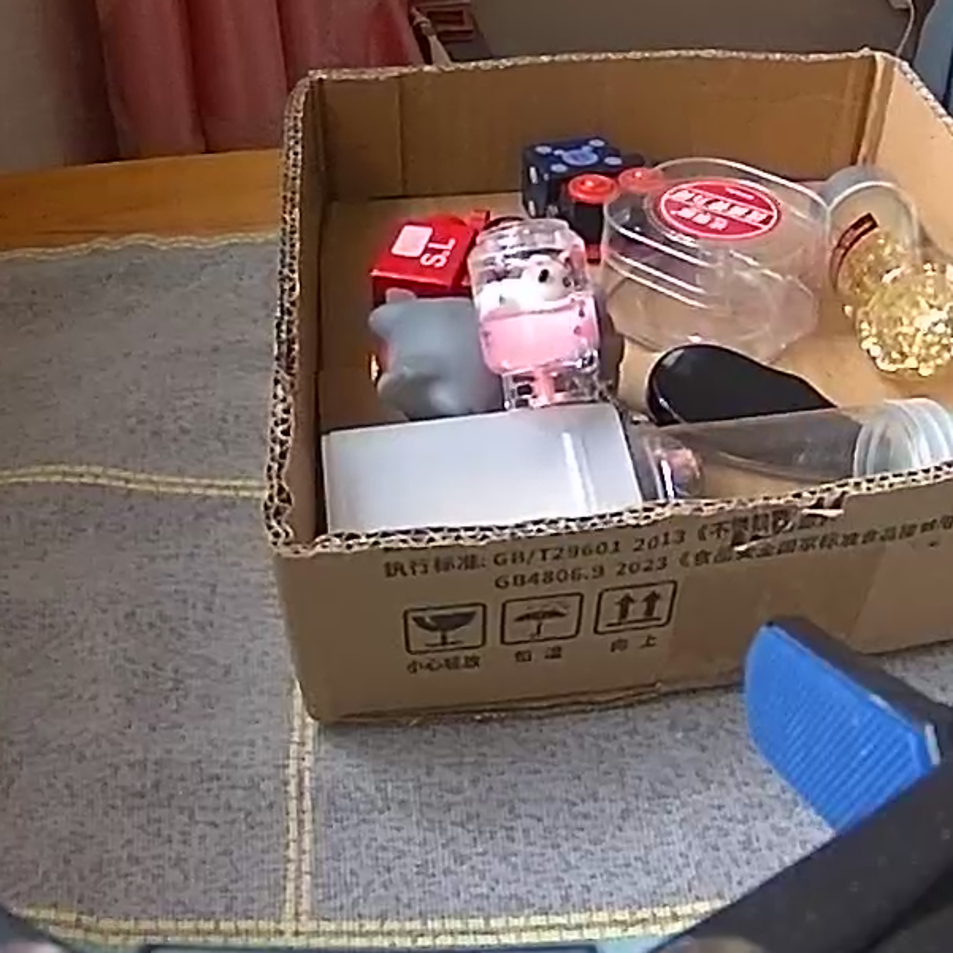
Query: is the cardboard box at (638, 600) down or up from the pink bottle-shaped keychain charm in the frame
Result: down
Query: Considering only width, is the pink bottle-shaped keychain charm too wide to pass between fingers opened to 0.06 m? True or false?
Result: False
Query: what sideways direction should the cardboard box at (638, 600) move in to be centred in the image horizontally?
Result: left
